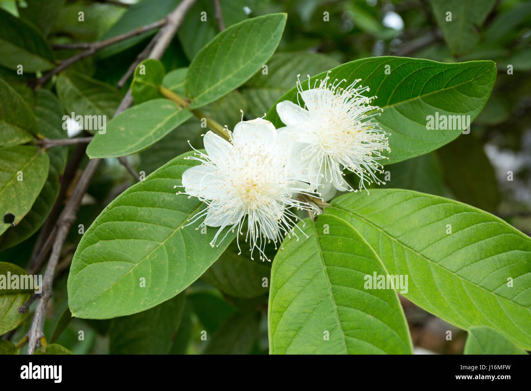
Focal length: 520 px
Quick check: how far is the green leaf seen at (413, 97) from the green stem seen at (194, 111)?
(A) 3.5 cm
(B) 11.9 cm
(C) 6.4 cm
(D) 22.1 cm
(C)

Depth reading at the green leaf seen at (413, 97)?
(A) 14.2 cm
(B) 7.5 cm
(A)

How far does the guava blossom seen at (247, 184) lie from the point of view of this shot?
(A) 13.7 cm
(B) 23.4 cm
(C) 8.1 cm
(A)

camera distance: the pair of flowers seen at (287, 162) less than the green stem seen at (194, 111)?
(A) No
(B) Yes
(B)

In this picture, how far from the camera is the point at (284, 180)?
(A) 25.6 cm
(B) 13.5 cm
(B)

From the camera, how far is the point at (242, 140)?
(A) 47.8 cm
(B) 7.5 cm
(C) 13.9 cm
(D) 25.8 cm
(C)

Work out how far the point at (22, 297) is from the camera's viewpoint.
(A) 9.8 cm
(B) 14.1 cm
(B)

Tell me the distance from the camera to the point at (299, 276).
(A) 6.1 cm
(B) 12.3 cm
(B)

